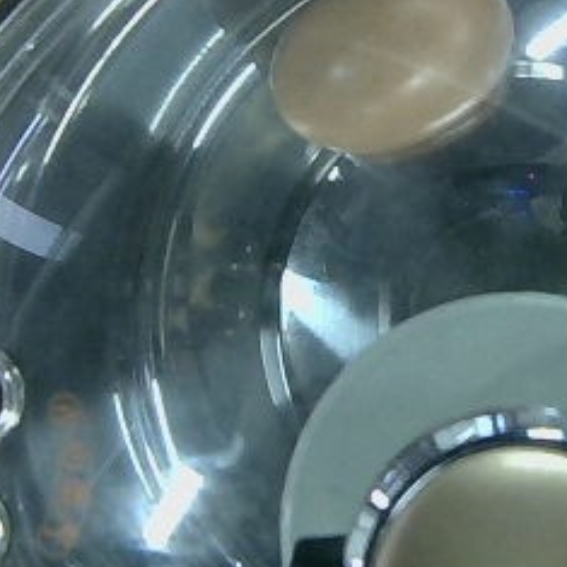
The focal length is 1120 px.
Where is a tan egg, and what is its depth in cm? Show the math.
Position in the image: (394, 59)
Opposite edges: (276, 59), (507, 59)
Size in pixels = 507 − 276 = 231 px
True size ≈ 4.9 cm
Distance = focal length × true size ÷ size in pixels = 1120 × 4.9 ÷ 231 = 23.8 cm
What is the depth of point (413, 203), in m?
0.28
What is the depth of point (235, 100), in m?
0.23
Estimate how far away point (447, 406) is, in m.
0.16
